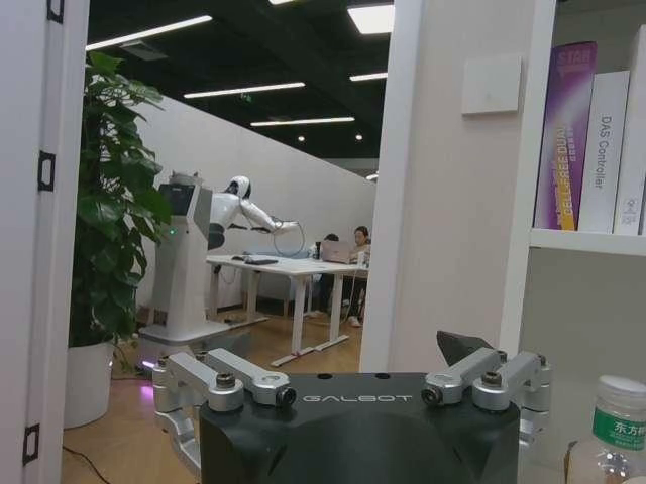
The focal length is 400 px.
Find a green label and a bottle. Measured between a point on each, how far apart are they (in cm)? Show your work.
Green label: at (627, 434), depth ≈ 37.0 cm
Bottle: at (611, 458), depth ≈ 37.2 cm
Gap in the image plane ≈ 2.7 cm
Depth gap = 37.2 - 37.0 = 0.2 cm
Straight-line distance = sqrt(gap in the image plane^2 + depth gap^2) = sqrt(2.7^2 + 0.2^2) = 2.7 cm
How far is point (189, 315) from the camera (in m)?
2.52
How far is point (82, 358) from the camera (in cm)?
188.2
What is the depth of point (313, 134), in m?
6.48
